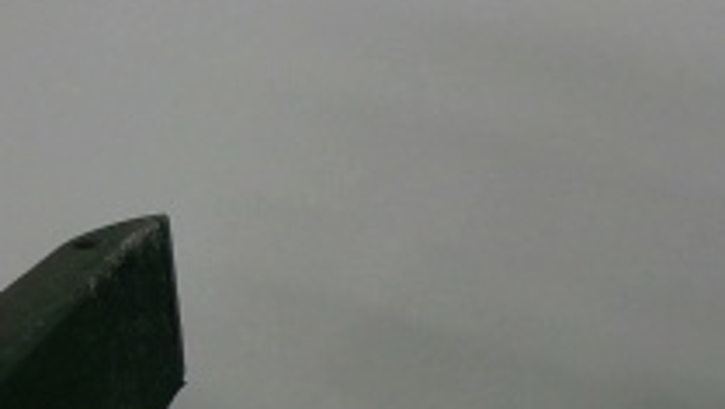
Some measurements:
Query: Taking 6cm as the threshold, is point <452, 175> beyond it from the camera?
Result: yes
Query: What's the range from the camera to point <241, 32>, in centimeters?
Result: Around 16.7cm.
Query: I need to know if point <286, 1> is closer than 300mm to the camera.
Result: yes
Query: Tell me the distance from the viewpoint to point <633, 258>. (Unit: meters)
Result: 0.130m, roughly.
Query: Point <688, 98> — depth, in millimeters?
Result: Approximately 147mm.
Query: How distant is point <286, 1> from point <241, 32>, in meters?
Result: Roughly 0.013m.
